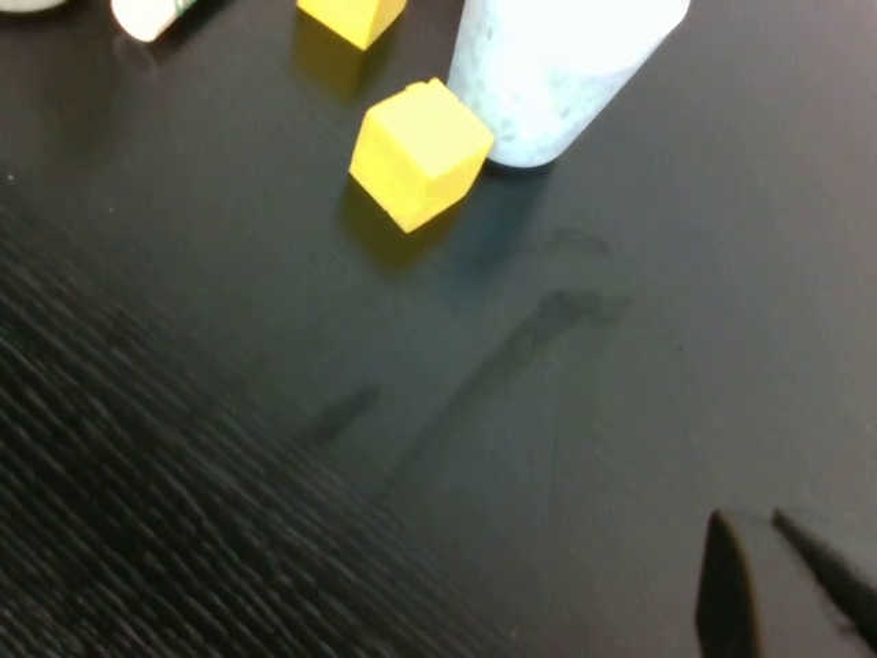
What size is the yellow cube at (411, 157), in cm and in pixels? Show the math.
Real span ~ 4.9 cm
Edges: (372, 194), (465, 107)
Apparent span = sqrt((465 - 372)**2 + (194 - 107)**2) = 127 px
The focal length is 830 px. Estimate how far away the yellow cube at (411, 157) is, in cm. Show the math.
Distance from the camera = focal length * real span / apparent span = 830 * 4.9 / 127 = 32.0 cm
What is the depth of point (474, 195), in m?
0.35
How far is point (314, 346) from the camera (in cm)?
30.0
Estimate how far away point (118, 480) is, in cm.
26.0
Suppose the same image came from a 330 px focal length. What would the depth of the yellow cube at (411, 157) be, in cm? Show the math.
Distance from the camera = focal length * real span / apparent span = 330 * 4.9 / 127 = 12.7 cm
